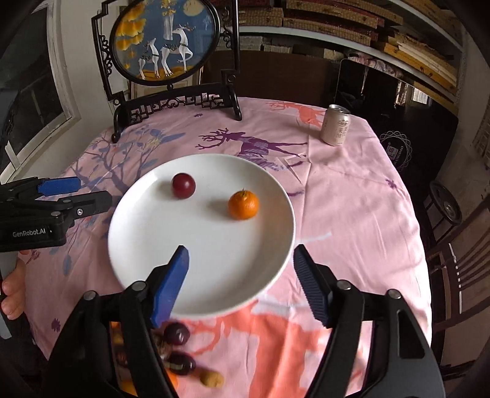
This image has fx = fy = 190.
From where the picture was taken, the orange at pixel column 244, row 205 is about 23.9 centimetres away.
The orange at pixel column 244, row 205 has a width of 4.2 centimetres.
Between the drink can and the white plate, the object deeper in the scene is the drink can.
